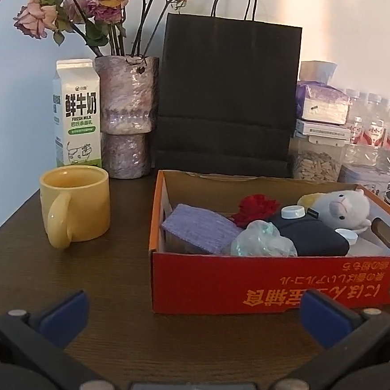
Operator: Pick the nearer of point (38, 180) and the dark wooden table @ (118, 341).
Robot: the dark wooden table @ (118, 341)
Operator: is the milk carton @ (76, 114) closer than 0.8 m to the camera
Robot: yes
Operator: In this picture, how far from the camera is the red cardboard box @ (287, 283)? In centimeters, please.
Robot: ~29.8 cm
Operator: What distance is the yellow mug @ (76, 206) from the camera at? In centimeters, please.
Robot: ~39.5 cm
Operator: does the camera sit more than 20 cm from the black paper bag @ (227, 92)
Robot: yes
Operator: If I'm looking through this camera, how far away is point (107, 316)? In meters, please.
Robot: ~0.297 m
